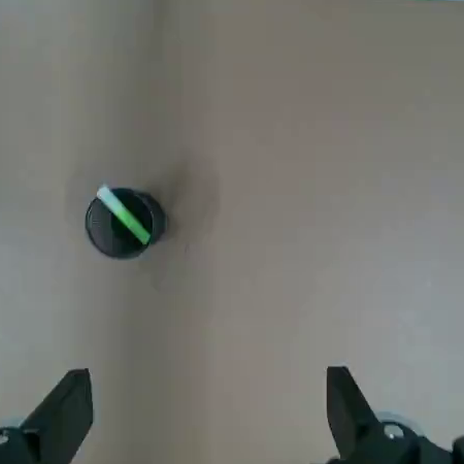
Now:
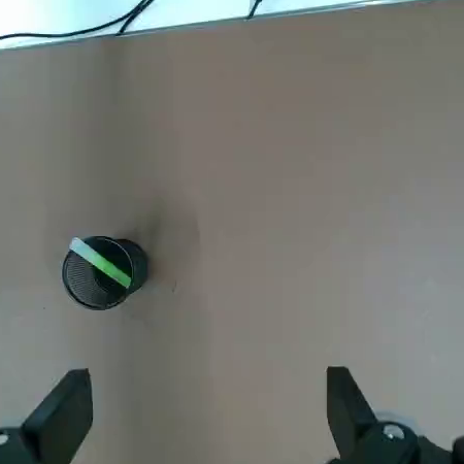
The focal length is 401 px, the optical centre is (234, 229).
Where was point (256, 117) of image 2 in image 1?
[292, 93]
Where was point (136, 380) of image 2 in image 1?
[139, 329]
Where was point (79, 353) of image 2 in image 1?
[88, 295]
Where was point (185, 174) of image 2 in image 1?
[213, 139]
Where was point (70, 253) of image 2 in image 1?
[96, 200]
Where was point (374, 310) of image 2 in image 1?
[373, 298]
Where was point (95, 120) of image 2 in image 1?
[133, 71]
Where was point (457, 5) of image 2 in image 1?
out of view
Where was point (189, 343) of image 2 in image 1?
[193, 302]
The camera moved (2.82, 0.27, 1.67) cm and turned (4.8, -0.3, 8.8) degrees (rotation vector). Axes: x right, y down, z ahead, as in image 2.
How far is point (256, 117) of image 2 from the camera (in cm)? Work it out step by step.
Match in image 1: (292, 93)
Lens distortion: small
Without the rotation = (292, 93) rotated by (-4.8, 0.3, -8.8) degrees = (274, 122)
Parallax in x = 274 − 256 = 18 px
Pixels from centre = 274 − 234 = 40 px
Depth = (focal length × move right − pixels from centre × move ahead) ÷ parallax = (401 × 2.82 − 40 × 1.67) ÷ 18 = (1130.82 − 66.8) ÷ 18 = 1064.02 ÷ 18 = 59.1 cm
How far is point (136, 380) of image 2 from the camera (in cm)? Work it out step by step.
Match in image 1: (139, 329)
Lens distortion: small
Without the rotation = (139, 329) rotated by (-4.8, 0.3, -8.8) degrees = (158, 379)
Parallax in x = 158 − 136 = 22 px
Pixels from centre = 158 − 234 = -76 px
Depth = (focal length × move right − pixels from centre × move ahead) ÷ parallax = (401 × 2.82 − (-76) × 1.67) ÷ 22 = (1130.82 − (-126.92)) ÷ 22 = 1257.74 ÷ 22 = 57.2 cm
